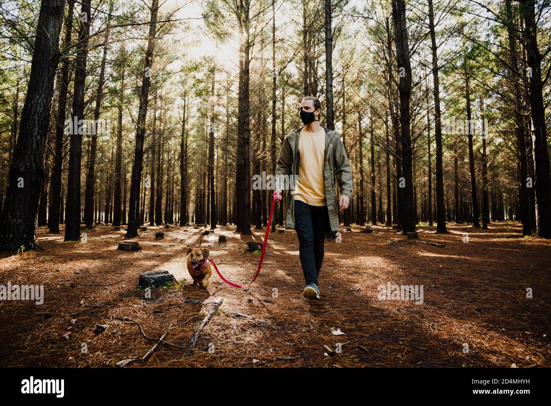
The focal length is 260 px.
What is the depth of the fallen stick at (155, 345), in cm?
196.7
